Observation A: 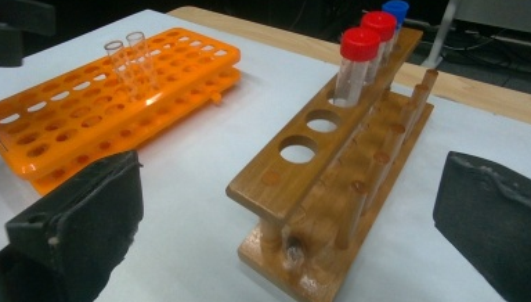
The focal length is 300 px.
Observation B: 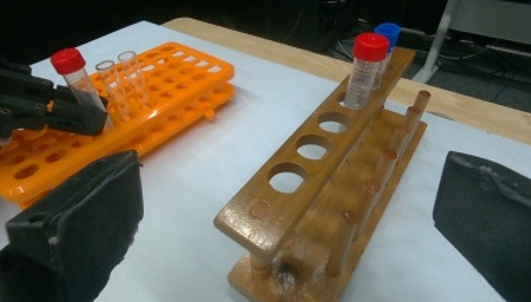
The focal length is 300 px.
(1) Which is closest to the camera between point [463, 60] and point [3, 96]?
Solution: point [3, 96]
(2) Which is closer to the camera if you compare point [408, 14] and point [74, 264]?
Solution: point [74, 264]
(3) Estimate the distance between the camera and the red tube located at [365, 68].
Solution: 19.6cm
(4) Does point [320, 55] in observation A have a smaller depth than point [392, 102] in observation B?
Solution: no
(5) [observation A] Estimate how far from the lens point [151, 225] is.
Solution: 23.7cm
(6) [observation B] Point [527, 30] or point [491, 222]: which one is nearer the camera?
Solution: point [491, 222]
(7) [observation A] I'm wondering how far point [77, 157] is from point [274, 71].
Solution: 25.1cm
